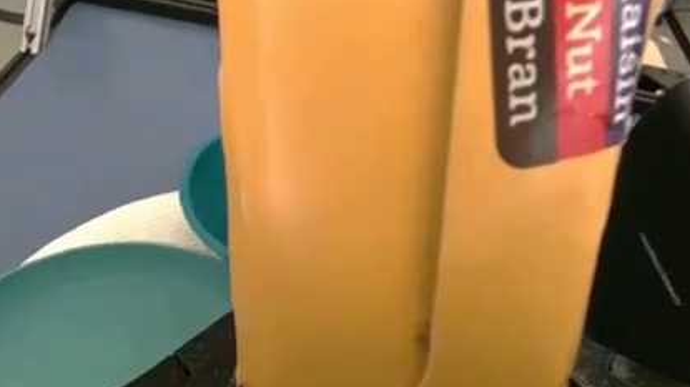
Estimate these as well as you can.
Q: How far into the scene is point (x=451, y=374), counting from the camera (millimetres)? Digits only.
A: 60
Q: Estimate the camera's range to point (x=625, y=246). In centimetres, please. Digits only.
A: 39.6
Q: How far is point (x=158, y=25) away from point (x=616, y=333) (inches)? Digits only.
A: 21.7
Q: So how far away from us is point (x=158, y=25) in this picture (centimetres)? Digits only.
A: 60.9
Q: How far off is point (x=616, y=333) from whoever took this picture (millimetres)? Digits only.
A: 401
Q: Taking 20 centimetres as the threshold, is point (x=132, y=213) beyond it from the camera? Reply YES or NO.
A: YES.
